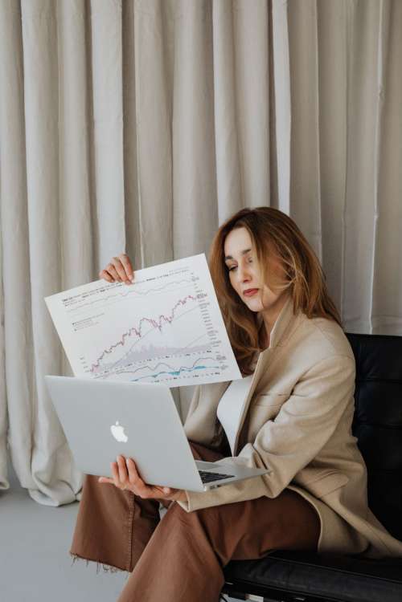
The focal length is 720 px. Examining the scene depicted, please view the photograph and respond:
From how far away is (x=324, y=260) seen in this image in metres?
2.26

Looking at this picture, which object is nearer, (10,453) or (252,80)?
(252,80)

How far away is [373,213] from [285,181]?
0.96ft

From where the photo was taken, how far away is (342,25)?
7.15 ft

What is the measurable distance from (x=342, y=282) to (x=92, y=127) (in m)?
0.99

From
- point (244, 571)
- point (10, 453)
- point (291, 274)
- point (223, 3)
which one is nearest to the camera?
point (244, 571)

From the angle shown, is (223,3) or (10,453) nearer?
(223,3)

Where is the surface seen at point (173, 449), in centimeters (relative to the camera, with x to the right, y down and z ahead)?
(-5, 26, 128)

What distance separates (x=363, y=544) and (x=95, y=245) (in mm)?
1377

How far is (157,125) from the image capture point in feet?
7.54

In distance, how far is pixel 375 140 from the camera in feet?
7.23

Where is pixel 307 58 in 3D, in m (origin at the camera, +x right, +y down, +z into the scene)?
(0.32, -0.73, 2.16)

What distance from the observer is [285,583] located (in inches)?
54.3

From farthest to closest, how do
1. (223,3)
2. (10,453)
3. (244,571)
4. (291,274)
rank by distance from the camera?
(10,453) > (223,3) > (291,274) > (244,571)

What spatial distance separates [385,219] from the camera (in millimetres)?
2197

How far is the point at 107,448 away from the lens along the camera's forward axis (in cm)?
141

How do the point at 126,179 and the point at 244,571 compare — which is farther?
the point at 126,179

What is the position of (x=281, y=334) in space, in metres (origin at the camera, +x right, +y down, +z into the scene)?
(0.19, 0.08, 1.70)

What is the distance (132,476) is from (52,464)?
1206 millimetres

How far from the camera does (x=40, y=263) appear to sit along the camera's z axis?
2.41 m

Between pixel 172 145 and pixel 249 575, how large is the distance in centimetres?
141

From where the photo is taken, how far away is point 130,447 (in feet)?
4.45

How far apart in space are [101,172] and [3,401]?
877 mm
